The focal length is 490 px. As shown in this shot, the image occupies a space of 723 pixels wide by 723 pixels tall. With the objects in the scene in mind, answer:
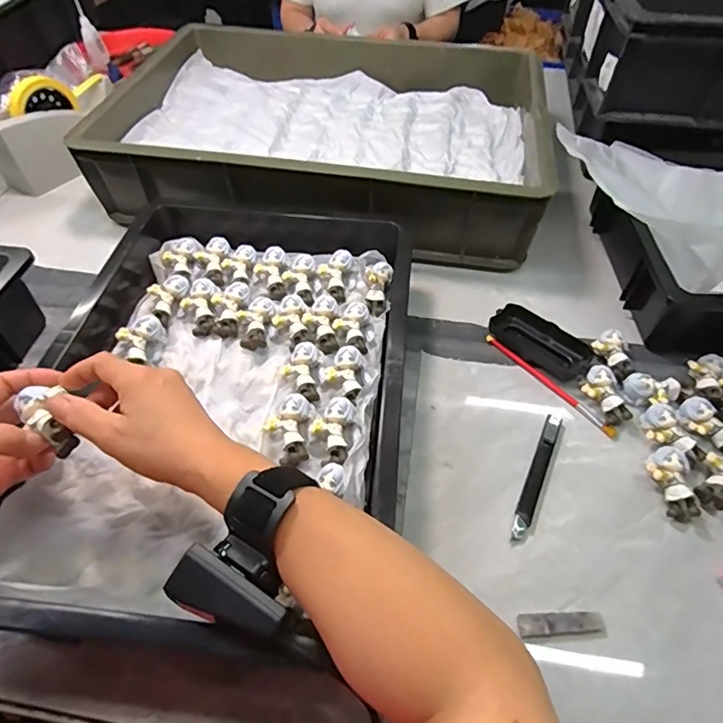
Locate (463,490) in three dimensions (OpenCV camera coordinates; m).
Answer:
(0.089, 0.113, 0.428)

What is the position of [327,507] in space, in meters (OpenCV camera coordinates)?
(-0.019, 0.083, 0.277)

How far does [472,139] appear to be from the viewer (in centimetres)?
67.8

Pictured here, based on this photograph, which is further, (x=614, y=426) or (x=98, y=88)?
(x=98, y=88)

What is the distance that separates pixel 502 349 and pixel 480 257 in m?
0.14

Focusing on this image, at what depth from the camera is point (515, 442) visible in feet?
1.49

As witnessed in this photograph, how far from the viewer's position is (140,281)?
1.728 ft

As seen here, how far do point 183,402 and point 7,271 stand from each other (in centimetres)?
29.6

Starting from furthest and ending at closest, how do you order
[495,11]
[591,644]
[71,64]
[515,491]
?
[495,11]
[71,64]
[515,491]
[591,644]

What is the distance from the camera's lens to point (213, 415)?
0.43 metres

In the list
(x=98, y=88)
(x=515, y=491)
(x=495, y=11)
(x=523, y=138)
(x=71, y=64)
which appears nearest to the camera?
(x=515, y=491)

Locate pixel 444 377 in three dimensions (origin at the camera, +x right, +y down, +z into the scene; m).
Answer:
(0.085, 0.016, 0.505)

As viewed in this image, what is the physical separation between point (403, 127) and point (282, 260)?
12.52 inches

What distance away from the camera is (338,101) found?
0.74 m

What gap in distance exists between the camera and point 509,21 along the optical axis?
1.87 m

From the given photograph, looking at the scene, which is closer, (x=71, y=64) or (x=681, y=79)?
(x=681, y=79)

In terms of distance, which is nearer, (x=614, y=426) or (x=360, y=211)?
(x=614, y=426)

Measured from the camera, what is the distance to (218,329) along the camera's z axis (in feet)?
1.59

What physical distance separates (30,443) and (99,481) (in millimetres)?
95

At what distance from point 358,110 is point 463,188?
29.7 cm

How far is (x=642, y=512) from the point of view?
0.42 meters

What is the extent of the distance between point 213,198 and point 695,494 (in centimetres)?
55.9

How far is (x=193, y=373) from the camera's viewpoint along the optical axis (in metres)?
0.46
